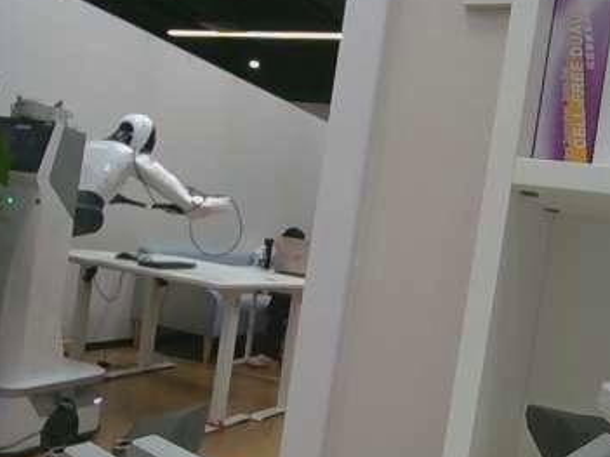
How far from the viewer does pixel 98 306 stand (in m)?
4.068

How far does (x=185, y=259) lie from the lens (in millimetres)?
3721

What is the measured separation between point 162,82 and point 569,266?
4.118m

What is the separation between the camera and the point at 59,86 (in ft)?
12.731

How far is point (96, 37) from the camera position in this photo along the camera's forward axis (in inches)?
160.31

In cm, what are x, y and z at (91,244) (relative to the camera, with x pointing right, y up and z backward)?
(-121.9, -9.2, -395.5)

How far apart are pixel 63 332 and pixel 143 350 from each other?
45.3 cm

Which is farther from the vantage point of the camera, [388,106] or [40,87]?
[40,87]

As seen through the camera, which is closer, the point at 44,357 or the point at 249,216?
the point at 44,357

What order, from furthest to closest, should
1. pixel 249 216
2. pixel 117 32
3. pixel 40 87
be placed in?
pixel 249 216, pixel 117 32, pixel 40 87

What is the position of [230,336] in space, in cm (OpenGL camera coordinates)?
(-33.0, -47.5, -301.7)

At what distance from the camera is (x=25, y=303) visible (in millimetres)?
2470

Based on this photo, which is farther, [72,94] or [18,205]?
[72,94]

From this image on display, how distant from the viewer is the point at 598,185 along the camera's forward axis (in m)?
0.430

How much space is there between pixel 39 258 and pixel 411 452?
2.068 metres

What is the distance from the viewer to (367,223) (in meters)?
0.761

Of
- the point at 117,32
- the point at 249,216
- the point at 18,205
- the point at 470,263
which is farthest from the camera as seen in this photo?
the point at 249,216

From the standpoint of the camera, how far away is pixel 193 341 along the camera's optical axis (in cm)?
454.3

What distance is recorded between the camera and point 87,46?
4028mm

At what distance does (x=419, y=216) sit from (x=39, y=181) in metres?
2.027

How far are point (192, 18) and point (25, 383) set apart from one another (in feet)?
16.318

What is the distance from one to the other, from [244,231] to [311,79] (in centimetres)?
196.0

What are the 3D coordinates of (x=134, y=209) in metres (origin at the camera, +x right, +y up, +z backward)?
(-1.038, 0.114, -4.227)
